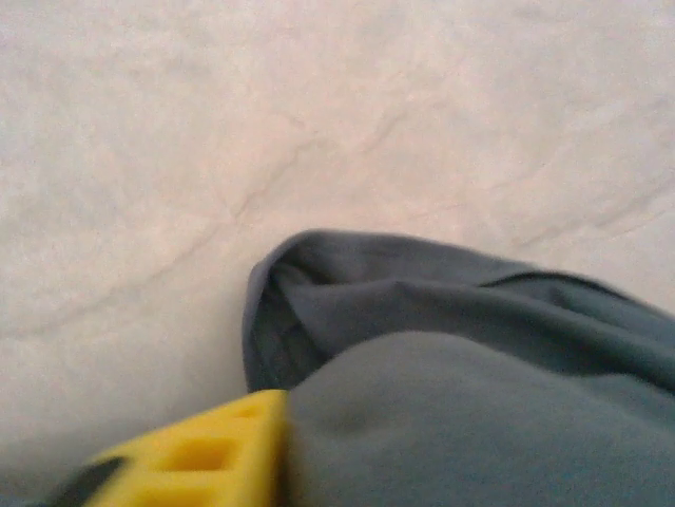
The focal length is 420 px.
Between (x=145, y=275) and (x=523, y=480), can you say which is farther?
(x=145, y=275)

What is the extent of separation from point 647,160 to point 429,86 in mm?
172

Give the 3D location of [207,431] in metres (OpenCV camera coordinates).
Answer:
(-0.021, 0.030, 0.070)

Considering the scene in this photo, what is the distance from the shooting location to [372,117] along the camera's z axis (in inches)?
9.79

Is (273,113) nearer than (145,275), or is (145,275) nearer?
(145,275)

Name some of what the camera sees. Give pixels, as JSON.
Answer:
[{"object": "shirt", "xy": [475, 423]}]

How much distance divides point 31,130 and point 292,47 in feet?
0.48

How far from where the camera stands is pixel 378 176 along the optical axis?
244 millimetres

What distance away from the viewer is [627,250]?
27.9cm

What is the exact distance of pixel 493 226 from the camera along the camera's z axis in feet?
0.84

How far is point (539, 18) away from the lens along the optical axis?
0.29m

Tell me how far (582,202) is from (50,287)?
31.8 centimetres

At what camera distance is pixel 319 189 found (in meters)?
0.23

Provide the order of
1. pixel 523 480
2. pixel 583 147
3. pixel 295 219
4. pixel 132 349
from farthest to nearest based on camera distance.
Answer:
pixel 583 147 → pixel 295 219 → pixel 132 349 → pixel 523 480

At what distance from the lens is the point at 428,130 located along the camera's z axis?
0.26 meters

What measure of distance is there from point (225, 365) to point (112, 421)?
0.189 feet

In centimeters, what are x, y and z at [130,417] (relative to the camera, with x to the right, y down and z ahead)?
(-9.7, 7.9, 19.8)

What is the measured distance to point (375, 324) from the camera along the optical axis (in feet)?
0.63
